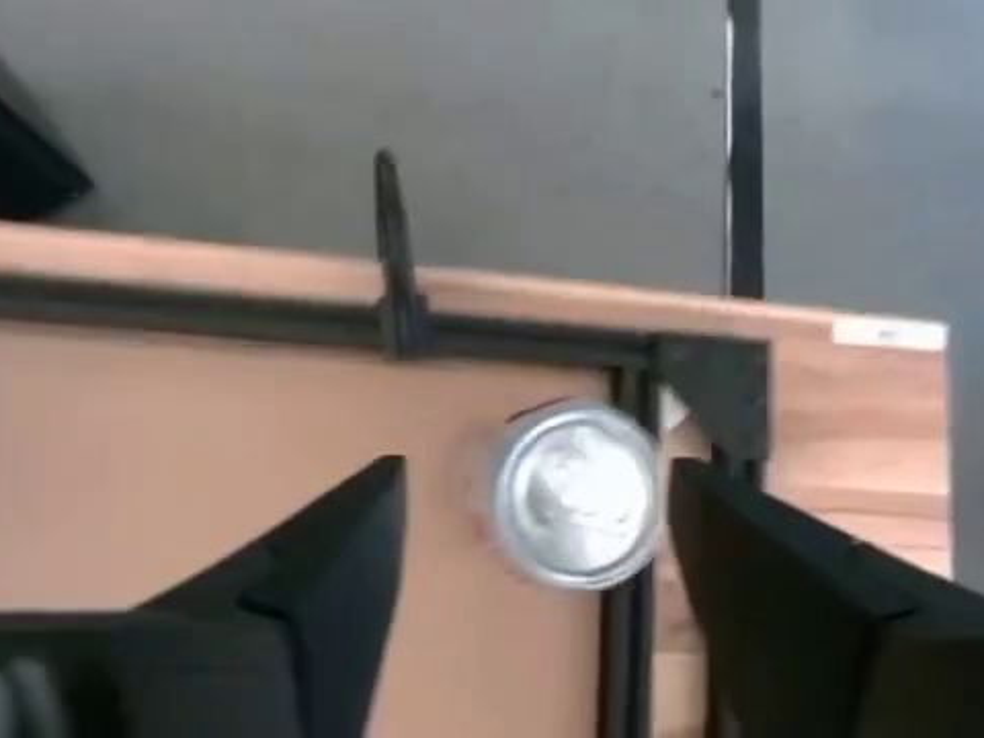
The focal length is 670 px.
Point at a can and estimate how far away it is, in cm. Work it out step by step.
Position in the image: (575, 499)
Edges: (572, 400), (572, 587)
Size in pixels = 587 - 400 = 187 px
Physical size ≈ 6.6 cm
Distance from the camera = focal length × physical size / size in pixels = 670 × 6.6 / 187 = 23.6 cm
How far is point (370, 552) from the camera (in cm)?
8.1
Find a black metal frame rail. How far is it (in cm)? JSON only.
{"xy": [710, 367], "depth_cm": 32.7}
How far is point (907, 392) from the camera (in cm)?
35.1
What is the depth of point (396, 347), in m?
0.311
